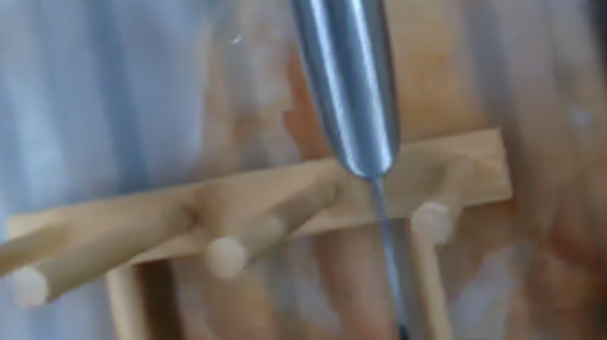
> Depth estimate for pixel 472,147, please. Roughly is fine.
I'd say 29 centimeters.
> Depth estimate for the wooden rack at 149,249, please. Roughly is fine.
I'd say 29 centimeters.
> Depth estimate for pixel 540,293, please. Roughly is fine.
I'd say 30 centimeters.
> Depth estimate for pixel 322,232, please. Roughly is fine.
I'd say 31 centimeters.
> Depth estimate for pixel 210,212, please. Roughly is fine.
I'd say 31 centimeters.
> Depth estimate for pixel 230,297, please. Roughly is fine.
I'd say 33 centimeters.
